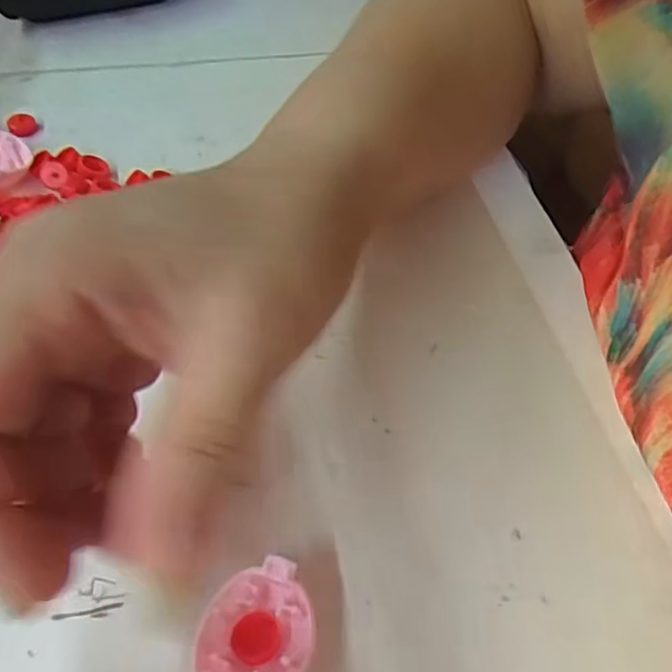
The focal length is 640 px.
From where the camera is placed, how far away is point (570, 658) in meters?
0.17

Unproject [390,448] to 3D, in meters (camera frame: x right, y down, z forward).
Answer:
(0.018, 0.037, 0.214)

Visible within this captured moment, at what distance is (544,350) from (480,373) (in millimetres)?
28

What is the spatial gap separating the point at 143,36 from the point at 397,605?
1.052ft

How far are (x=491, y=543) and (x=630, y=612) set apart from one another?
0.138 ft

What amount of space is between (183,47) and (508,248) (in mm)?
214

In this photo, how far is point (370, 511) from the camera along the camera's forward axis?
0.20 m

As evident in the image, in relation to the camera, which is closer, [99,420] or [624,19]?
[99,420]

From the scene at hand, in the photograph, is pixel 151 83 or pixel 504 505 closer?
pixel 504 505

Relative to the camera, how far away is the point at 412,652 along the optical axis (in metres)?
0.18

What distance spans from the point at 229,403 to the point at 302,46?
28.9cm

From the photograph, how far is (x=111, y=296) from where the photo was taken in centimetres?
12.8

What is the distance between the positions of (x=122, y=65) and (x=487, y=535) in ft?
0.97

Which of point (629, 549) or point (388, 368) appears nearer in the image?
point (629, 549)

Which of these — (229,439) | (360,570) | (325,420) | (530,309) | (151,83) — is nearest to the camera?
(229,439)

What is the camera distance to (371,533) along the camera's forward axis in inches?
7.70

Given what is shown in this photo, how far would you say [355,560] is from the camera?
0.19 m

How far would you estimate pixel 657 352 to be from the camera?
19.5 cm

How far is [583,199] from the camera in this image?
0.57 metres

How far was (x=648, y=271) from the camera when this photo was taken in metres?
0.20

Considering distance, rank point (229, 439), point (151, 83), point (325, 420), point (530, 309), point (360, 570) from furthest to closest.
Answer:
point (151, 83)
point (530, 309)
point (325, 420)
point (360, 570)
point (229, 439)

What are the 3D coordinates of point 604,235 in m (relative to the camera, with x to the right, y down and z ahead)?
(0.111, -0.041, 0.259)

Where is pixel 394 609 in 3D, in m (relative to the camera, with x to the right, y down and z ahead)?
(0.017, 0.077, 0.182)
